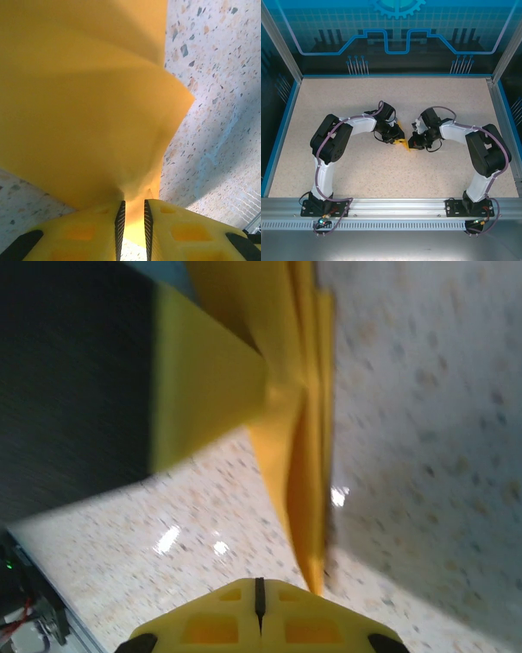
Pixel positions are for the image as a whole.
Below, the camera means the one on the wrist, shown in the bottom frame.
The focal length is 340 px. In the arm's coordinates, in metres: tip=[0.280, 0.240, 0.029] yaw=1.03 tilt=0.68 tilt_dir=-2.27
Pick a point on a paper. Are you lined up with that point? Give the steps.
Paper: pixel (303, 458)
Spot straight below the gripper: (303, 560)
Error right in the picture ≈ -0.002 m
Error up in the picture ≈ 0.034 m
Picture right, in the arm's axes = (cos(yaw), sin(yaw)) = (cos(1.03), sin(1.03)) = (0.515, 0.857)
Picture up, in the arm's axes = (-sin(yaw), cos(yaw)) = (-0.857, 0.515)
Move = error right × picture right + error up × picture up = -0.002 × (0.515, 0.857) + 0.034 × (-0.857, 0.515) = (-0.030, 0.016) m
Target = tip + move = (0.280, 0.240) + (-0.030, 0.016) = (0.250, 0.256) m
Distance to move = √((-0.030)² + 0.016²) = 0.034 m
Lined up (within 0.02 m)? 0.034 ≥ 0.02, so no
